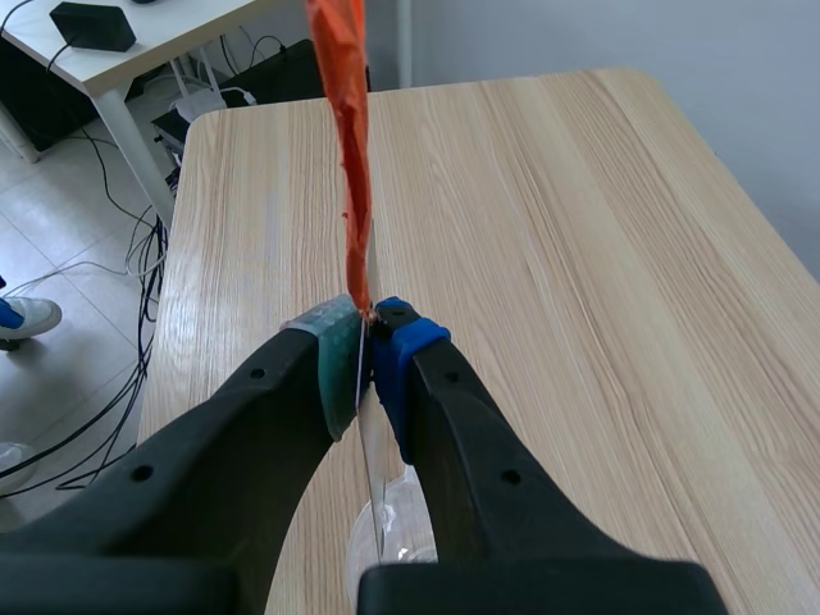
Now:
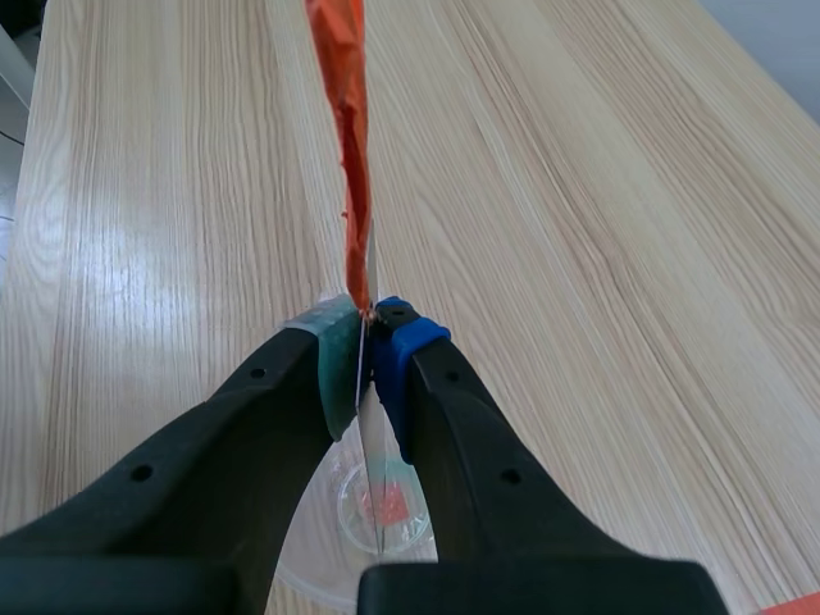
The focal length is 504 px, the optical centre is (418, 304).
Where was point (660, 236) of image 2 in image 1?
[674, 377]
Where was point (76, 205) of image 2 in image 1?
[203, 309]
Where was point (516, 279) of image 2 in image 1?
[551, 406]
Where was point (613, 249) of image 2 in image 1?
[633, 386]
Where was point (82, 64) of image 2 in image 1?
[212, 187]
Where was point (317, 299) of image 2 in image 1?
hidden
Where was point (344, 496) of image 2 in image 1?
hidden
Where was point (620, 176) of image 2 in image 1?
[644, 320]
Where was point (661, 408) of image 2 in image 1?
[665, 530]
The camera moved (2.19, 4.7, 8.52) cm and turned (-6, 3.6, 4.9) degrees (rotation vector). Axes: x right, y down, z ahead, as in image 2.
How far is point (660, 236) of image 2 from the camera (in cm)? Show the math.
Same point in image 1: (674, 377)
Lens distortion: small
Without the rotation = (674, 377) rotated by (6, -3.6, -4.9) degrees = (637, 303)
Shift in y = 303 − 236 = 67 px
Pixels from centre = 303 − 304 = -1 px
Depth = (focal length × move down − pixels from centre × move ahead) / shift = (504 × 4.7 − (-1) × 8.52) / 67 = (2368.8 − (-8.52)) / 67 = 2377.32 / 67 = 35.5 cm
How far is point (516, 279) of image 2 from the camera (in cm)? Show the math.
Same point in image 1: (551, 406)
Lens distortion: small
Without the rotation = (551, 406) rotated by (6, -3.6, -4.9) degrees = (522, 341)
Shift in y = 341 − 279 = 62 px
Pixels from centre = 341 − 304 = 37 px
Depth = (focal length × move down − pixels from centre × move ahead) / shift = (504 × 4.7 − 37 × 8.52) / 62 = (2368.8 − 315.24) / 62 = 2053.56 / 62 = 33.1 cm
